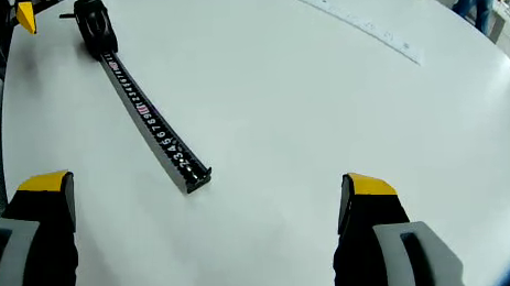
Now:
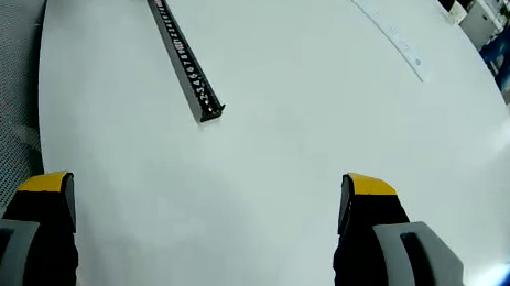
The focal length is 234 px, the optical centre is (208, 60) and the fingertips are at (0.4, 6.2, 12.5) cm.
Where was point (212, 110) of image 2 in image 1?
[197, 177]
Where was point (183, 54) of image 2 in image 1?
[150, 118]
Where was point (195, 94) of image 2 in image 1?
[173, 162]
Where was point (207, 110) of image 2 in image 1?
[192, 178]
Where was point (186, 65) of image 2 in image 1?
[156, 130]
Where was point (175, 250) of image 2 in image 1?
out of view
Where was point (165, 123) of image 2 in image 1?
[146, 201]
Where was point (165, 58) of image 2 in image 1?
[132, 126]
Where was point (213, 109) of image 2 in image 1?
[198, 175]
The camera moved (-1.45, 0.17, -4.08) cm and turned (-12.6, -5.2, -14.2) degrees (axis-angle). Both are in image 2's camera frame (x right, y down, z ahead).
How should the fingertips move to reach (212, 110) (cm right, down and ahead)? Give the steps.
Match in image 1: (197, 177)
Lens distortion: too large to triangulate
Estimated depth ≈ 23.6 cm
Right of the camera = (x - centre x) × depth / focal length = (212 - 208) × 23.6 / 234 = 0.4 cm
Down from the camera = (y - centre y) × depth / focal length = (110 - 60) × 23.6 / 234 = 5.0 cm
From the fingertips = (right, down, depth) - fingertips = (0.4, 5.0, 23.6) - (0.4, 6.2, 12.5) = (0.0, -1.2, 11.1) cm
Between the fingers? no
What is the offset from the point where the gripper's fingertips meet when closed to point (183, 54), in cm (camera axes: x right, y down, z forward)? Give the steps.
Match in image 1: (150, 118)
Lens distortion: too large to triangulate
Estimated depth ≈ 28.0 cm
Right of the camera = (x - centre x) × depth / focal length = (183 - 208) × 28.0 / 234 = -3.0 cm
Down from the camera = (y - centre y) × depth / focal length = (54 - 60) × 28.0 / 234 = -0.7 cm
From the fingertips = (right, down, depth) - fingertips = (-3.0, -0.7, 28.0) - (0.4, 6.2, 12.5) = (-3.4, -6.9, 15.5) cm
Between the fingers? no
